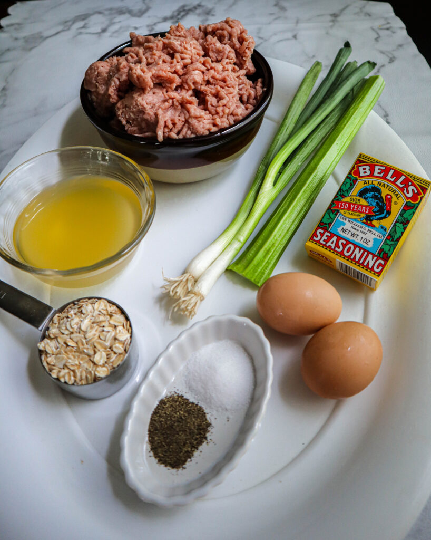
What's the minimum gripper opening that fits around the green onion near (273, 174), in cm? Roughly 2.6 cm.
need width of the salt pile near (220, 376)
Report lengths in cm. 4.8 cm or so.
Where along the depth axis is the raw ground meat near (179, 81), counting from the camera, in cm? About 45.0 cm from the camera.
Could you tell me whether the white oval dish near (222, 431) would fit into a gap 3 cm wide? no
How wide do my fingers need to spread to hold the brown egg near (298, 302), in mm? I'd estimate 42 mm.
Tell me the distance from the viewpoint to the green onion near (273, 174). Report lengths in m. The depth is 0.501 m.
